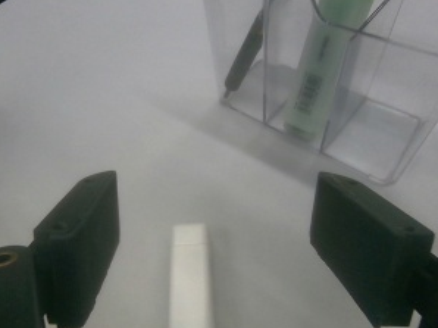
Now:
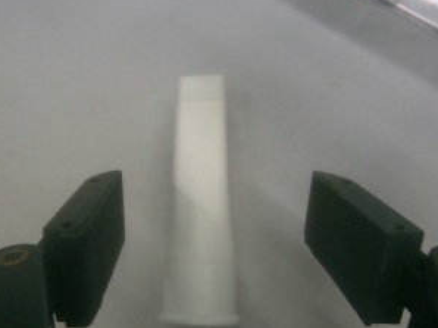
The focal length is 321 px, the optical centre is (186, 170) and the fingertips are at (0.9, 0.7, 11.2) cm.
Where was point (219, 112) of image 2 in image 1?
[203, 253]
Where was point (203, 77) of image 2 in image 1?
[190, 225]
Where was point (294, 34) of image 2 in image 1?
[260, 181]
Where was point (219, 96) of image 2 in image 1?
[203, 240]
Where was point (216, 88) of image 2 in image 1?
[200, 234]
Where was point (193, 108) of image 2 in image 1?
[183, 251]
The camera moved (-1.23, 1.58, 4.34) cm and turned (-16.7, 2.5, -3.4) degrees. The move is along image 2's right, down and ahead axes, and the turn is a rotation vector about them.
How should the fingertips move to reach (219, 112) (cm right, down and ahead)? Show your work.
Match in image 1: (203, 253)
Lens distortion: small
Corrected for the turn = (203, 253) rotated by (16.7, -2.5, 3.4) degrees = (187, 158)
Parallax in y = 158 - 112 = 46 px
Pixels from centre = 158 - 170 = -12 px
Depth = (focal length * move down - pixels from centre * move ahead) / parallax = (321 * 1.58 - (-12) * 4.34) / 46 = (507.18 - (-52.08)) / 46 = 559.26 / 46 = 12.2 cm
Right of the camera = (x - centre x) * depth / focal length = (219 - 186) * 12.2 / 321 = 1.3 cm
Down from the camera = (y - centre y) * depth / focal length = (112 - 170) * 12.2 / 321 = -2.2 cm
Offset = (right, down, depth) - fingertips = (1.3, -2.2, 12.2) - (0.9, 0.7, 11.2) = (0.4, -2.9, 1.0) cm
Between the fingers? no
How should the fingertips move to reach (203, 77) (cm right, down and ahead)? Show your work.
Match in image 1: (190, 225)
Lens distortion: small
Corrected for the turn = (190, 225) rotated by (16.7, -2.5, 3.4) degrees = (175, 130)
Parallax in y = 130 - 77 = 53 px
Pixels from centre = 130 - 170 = -40 px
Depth = (focal length * move down - pixels from centre * move ahead) / parallax = (321 * 1.58 - (-40) * 4.34) / 53 = (507.18 - (-173.6)) / 53 = 680.78 / 53 = 12.8 cm
Right of the camera = (x - centre x) * depth / focal length = (203 - 186) * 12.8 / 321 = 0.7 cm
Down from the camera = (y - centre y) * depth / focal length = (77 - 170) * 12.8 / 321 = -3.7 cm
Offset = (right, down, depth) - fingertips = (0.7, -3.7, 12.8) - (0.9, 0.7, 11.2) = (-0.2, -4.4, 1.6) cm
Between the fingers? no
